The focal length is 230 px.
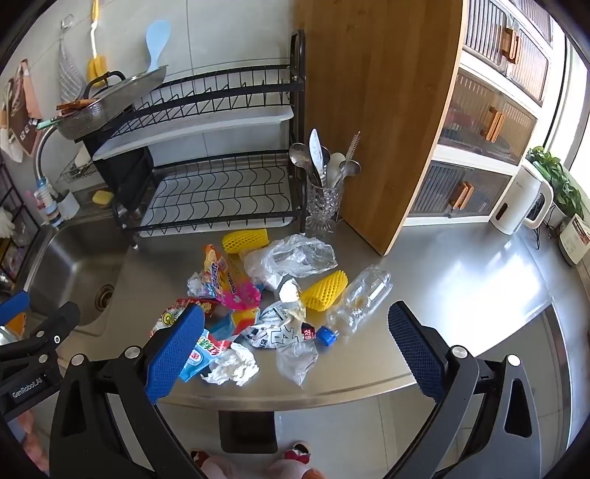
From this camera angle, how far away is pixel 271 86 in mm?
241

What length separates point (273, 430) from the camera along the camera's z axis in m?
0.634

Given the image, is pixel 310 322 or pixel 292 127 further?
pixel 292 127

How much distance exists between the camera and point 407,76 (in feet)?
0.722

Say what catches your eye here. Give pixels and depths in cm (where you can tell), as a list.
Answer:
- clear plastic bag [295,258]
- glass cutlery holder [325,206]
- crushed clear bottle [358,302]
- white kettle [520,199]
- wooden board [376,111]: 29.8 cm

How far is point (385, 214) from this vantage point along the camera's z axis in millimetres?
391

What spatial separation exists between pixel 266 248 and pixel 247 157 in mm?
342

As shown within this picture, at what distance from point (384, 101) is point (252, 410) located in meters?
0.506

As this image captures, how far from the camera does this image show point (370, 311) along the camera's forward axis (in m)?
0.366

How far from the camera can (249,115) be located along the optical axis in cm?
29.1

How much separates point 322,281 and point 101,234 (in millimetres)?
775

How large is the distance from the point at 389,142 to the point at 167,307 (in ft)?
1.583

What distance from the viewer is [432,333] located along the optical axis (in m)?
0.077

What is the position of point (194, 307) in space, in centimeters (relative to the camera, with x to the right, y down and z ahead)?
(-4.9, 3.2, 10.1)

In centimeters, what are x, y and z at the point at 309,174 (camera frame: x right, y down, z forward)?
(2.5, -11.9, 38.1)

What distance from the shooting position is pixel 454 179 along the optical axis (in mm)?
408

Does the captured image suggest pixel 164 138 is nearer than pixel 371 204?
Yes
